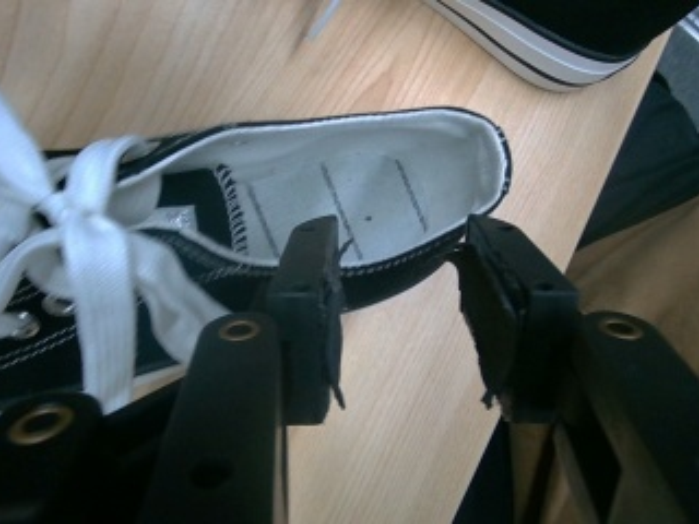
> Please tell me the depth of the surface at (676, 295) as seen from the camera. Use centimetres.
24.6
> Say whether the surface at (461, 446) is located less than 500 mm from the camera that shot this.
yes
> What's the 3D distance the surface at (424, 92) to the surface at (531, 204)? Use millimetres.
73
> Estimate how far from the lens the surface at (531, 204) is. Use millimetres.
223
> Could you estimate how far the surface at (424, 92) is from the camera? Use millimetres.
213
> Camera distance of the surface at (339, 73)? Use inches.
8.1
